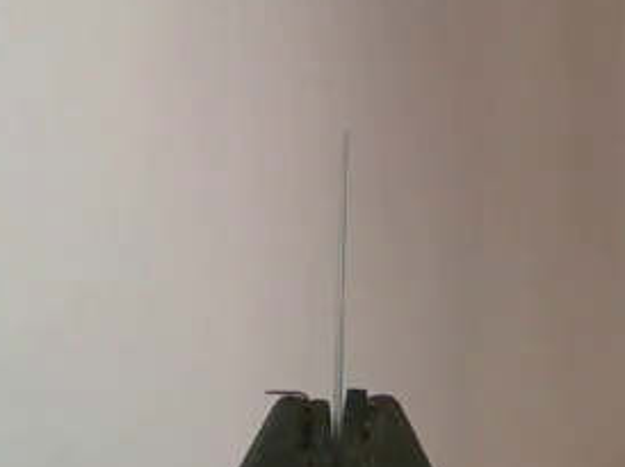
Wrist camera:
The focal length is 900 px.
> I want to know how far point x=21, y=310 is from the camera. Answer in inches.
About 18.2 in
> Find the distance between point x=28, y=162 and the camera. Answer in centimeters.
About 45.3 cm
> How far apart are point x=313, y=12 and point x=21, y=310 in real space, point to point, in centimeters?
About 22.8 cm
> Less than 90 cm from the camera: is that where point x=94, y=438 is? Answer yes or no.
Yes
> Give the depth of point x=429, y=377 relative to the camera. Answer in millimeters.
About 571 mm
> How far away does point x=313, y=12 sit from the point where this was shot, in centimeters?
About 50.9 cm
